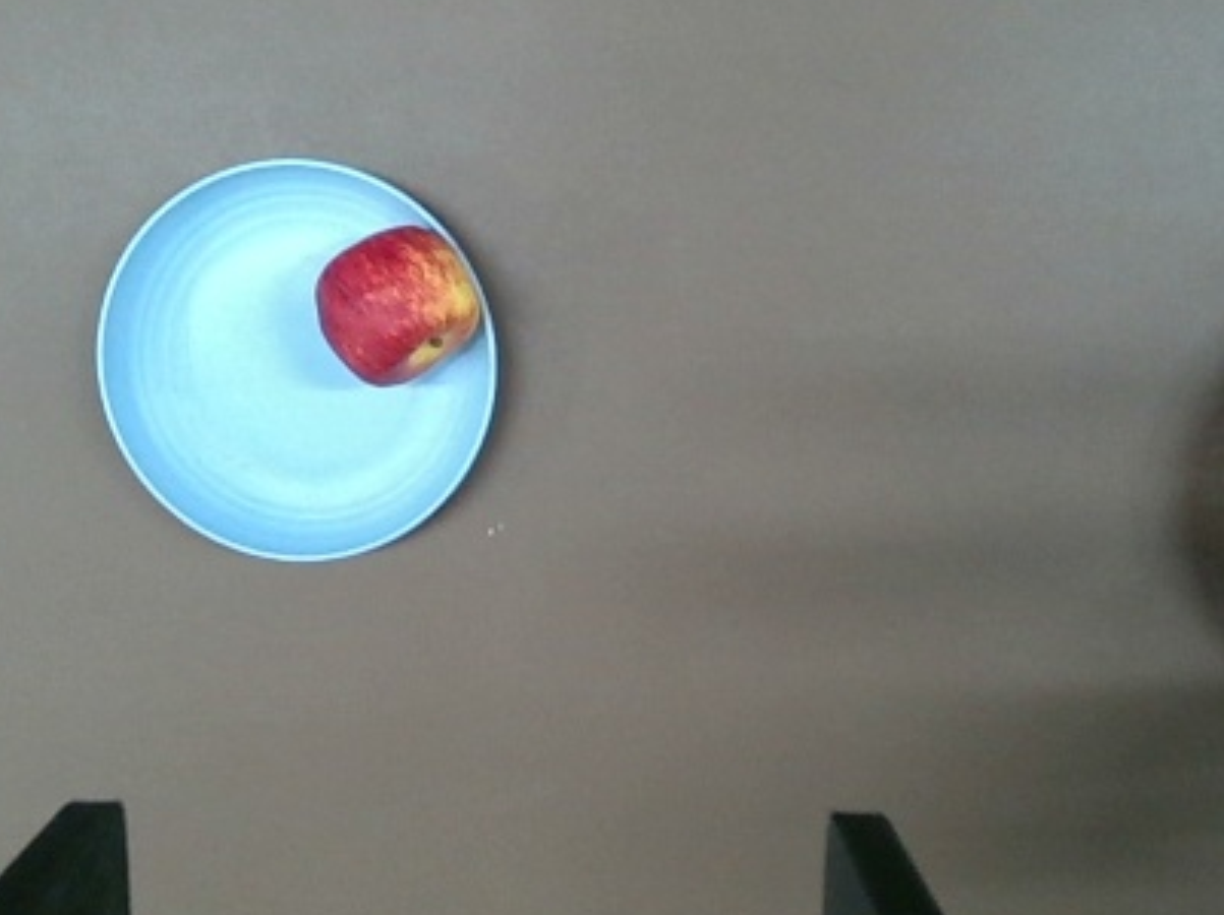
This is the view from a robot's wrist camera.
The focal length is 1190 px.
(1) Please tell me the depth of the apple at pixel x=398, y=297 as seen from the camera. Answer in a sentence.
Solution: I'd estimate 20.6in.
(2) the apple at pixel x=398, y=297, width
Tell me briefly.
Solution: 2.8in wide.
